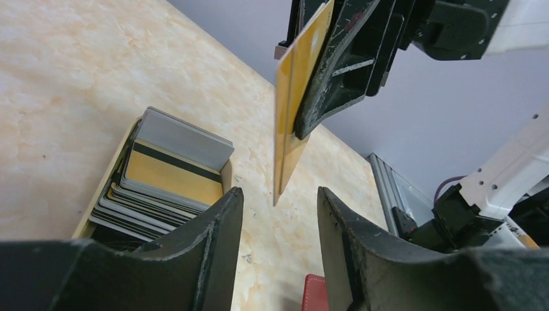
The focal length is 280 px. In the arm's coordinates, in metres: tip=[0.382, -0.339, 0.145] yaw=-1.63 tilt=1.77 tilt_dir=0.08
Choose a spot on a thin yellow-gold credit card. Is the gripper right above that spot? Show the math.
Thin yellow-gold credit card: pixel (298, 61)
Going straight down, the gripper lands at: (183, 295)
Gap right in the image ≈ -0.031 m (measured in the arm's xy plane; from this camera angle, the point appears right of the landing spot)
Gap up in the image ≈ 0.009 m
Image right, in the arm's axes = (cos(yaw), sin(yaw)) = (cos(-1.63), sin(-1.63)) = (-0.059, -0.998)
Image up, in the arm's axes = (-sin(yaw), cos(yaw)) = (0.998, -0.059)
Move = gap right · image right + gap up · image up = -0.031 · (-0.059, -0.998) + 0.009 · (0.998, -0.059) = (0.011, 0.030) m
Goal = tip + move = (0.382, -0.339) + (0.011, 0.030) = (0.393, -0.309) m
Length of the move = √(0.011² + 0.030²) = 0.032 m
Lined up (within 0.02 m)? 0.032 ≥ 0.02, so no
